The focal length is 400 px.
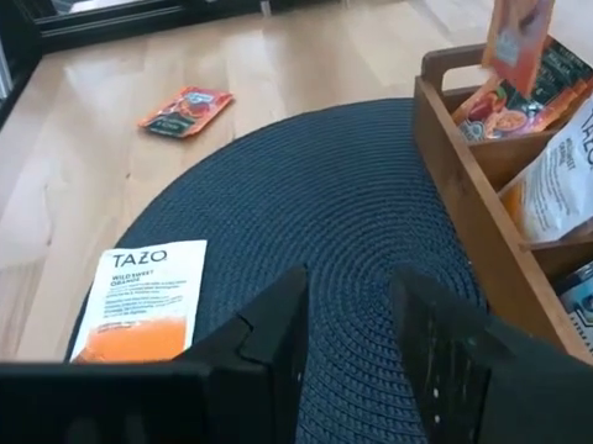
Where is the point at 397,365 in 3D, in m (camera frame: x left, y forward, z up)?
(-0.050, 0.194, -0.070)

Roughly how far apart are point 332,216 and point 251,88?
0.199 m

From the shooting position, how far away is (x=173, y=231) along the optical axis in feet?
0.909

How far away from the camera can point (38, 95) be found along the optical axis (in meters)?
0.453

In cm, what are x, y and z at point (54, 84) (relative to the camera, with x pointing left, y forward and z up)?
(27.4, 46.7, 15.7)

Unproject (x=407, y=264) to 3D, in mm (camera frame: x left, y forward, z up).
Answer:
(-65, 233, -25)

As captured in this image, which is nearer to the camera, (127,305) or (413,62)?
(127,305)

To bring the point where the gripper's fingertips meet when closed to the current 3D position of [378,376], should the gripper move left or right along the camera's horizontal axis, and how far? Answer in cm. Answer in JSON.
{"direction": "right", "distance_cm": 2.4}

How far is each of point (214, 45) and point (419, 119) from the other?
0.304m

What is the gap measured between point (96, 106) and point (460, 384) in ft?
1.453

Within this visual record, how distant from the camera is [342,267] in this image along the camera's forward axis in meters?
0.239

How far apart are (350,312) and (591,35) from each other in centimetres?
39.4

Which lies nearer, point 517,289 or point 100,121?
point 517,289

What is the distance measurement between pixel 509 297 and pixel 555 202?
0.169 feet

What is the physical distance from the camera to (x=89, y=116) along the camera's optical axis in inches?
15.97

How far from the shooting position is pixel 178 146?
350 millimetres

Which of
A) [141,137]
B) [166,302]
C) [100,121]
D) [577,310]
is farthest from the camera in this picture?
[100,121]

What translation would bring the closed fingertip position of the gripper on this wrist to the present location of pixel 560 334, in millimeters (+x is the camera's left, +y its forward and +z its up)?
(-86, 41, -26)

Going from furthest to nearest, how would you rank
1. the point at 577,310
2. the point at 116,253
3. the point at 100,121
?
the point at 100,121, the point at 116,253, the point at 577,310

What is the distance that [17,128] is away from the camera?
0.410m

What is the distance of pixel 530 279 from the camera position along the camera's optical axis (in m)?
0.168

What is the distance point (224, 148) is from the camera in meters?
0.333

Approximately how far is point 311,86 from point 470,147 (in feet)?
0.658

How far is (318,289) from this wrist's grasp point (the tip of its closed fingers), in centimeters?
12.4

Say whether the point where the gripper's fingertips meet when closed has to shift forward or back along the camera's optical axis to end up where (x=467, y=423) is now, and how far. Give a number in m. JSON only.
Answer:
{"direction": "back", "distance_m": 0.041}

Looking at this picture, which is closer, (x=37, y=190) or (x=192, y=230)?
(x=192, y=230)

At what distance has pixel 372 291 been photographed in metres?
0.224
